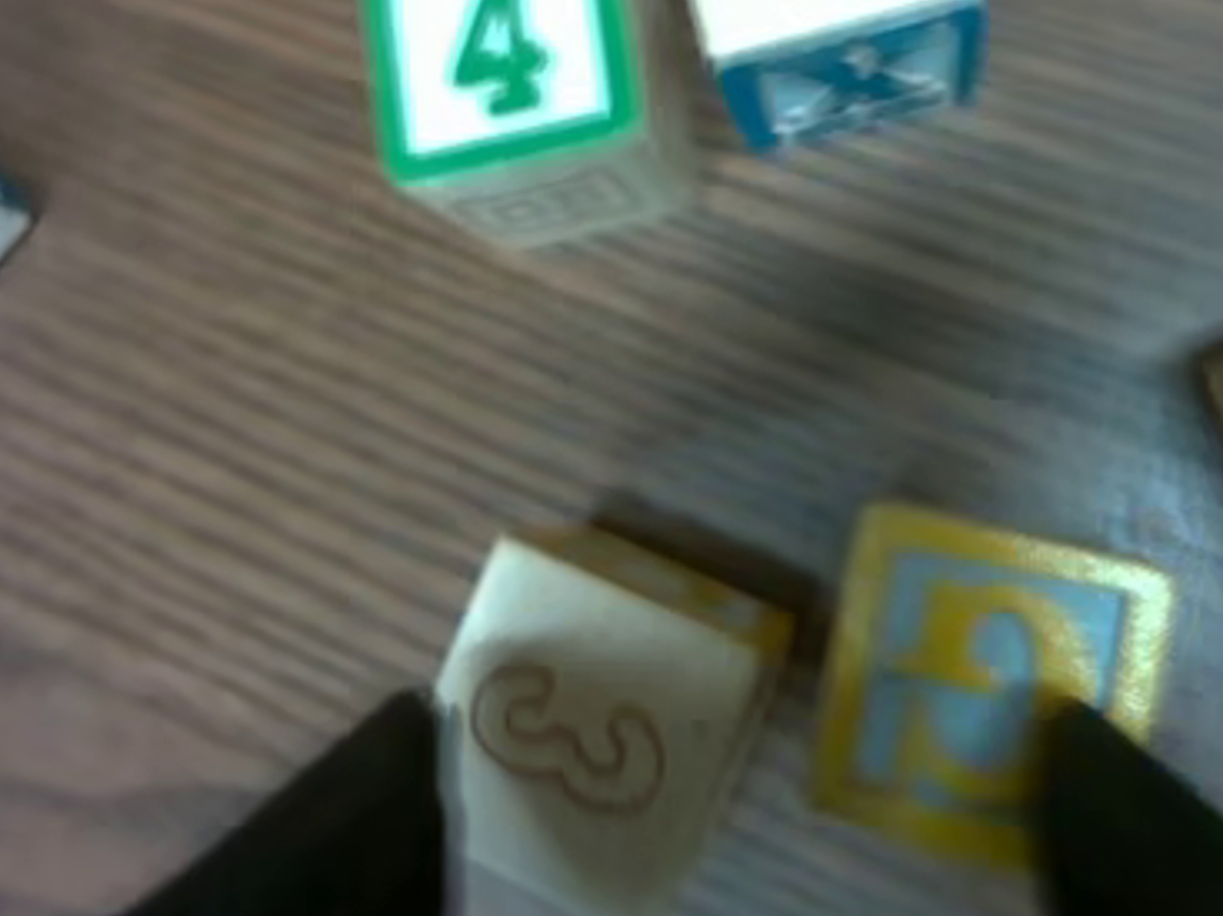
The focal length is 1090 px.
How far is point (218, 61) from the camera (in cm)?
15.6
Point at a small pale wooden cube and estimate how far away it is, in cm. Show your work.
Location: (618, 657)
Edge pixels: (449, 660), (727, 782)
Size in the image = √((727 − 449)² + (782 − 660)²) = 304 px
True size ≈ 3.0 cm
Depth = focal length × true size / size in the image = 1090 × 3.0 / 304 = 10.8 cm
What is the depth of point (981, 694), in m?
0.099
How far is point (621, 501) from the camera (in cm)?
13.8
